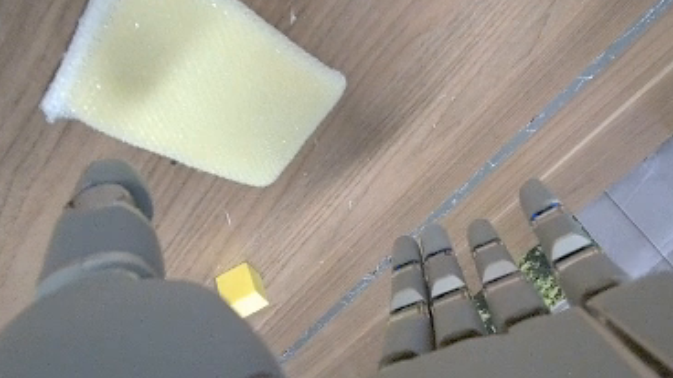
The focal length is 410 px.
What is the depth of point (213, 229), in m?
0.261
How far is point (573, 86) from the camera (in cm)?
33.2
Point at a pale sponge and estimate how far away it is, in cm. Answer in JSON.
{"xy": [183, 77], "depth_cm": 16.6}
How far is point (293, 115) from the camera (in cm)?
20.1
